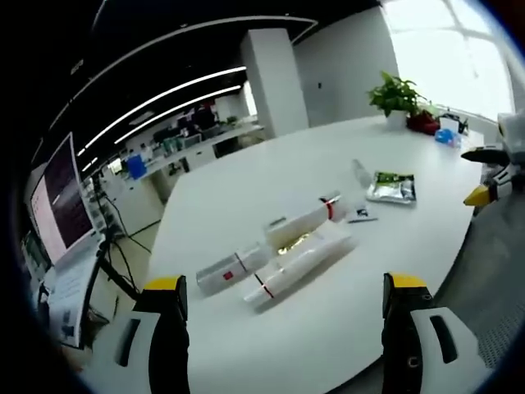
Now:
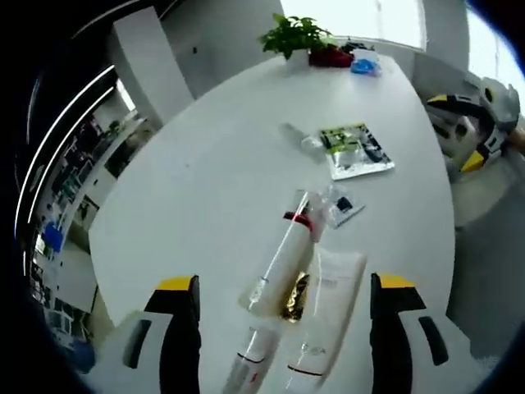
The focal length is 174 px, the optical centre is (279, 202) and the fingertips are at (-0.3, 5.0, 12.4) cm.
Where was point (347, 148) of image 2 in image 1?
[389, 185]
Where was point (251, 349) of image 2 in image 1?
[247, 257]
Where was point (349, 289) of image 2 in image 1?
[328, 246]
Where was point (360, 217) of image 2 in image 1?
[371, 223]
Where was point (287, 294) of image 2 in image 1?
[291, 238]
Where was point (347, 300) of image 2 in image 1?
[325, 252]
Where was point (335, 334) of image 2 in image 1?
[302, 270]
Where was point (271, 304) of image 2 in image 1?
[276, 239]
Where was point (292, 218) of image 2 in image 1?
[325, 202]
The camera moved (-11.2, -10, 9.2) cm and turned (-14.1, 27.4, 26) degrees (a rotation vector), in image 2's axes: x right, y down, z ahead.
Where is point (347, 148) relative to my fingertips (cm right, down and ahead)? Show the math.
Same point in image 1: (389, 185)
Lens distortion: too large to triangulate
Depth by eye ≈ 30.2 cm
Right of the camera ≈ 13.0 cm
Down from the camera ≈ -10.3 cm
From the fingertips = (right, down, depth) − fingertips = (13.0, -10.3, 30.2) − (-0.3, 5.0, 12.4) = (13.3, -15.3, 17.8) cm
Between the fingers? no
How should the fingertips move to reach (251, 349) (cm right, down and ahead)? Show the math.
Same point in image 1: (247, 257)
Lens distortion: too large to triangulate
Depth by eye ≈ 14.6 cm
Right of the camera ≈ -3.2 cm
Down from the camera ≈ 17.0 cm
From the fingertips = (right, down, depth) − fingertips = (-3.2, 17.0, 14.6) − (-0.3, 5.0, 12.4) = (-2.9, 12.0, 2.2) cm
Between the fingers? no
